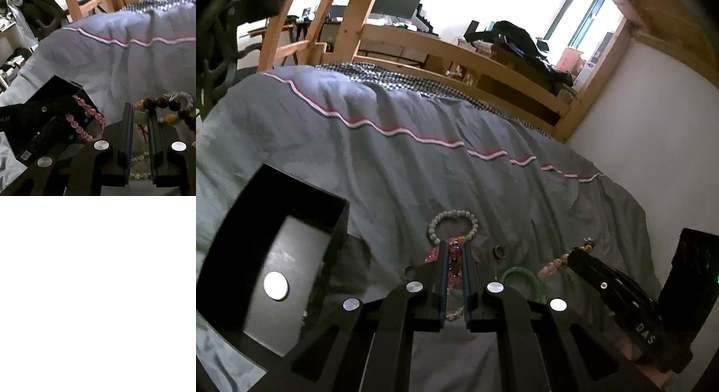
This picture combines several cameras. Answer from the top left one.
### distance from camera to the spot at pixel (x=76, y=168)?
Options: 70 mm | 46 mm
70 mm

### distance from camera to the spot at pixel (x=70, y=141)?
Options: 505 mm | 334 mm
334 mm

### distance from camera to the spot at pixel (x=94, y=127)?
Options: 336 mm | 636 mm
336 mm

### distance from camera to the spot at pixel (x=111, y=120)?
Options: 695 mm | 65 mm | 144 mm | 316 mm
316 mm

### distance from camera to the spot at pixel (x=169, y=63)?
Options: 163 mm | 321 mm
321 mm

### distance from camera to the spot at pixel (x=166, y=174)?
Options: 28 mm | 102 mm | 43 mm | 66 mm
66 mm

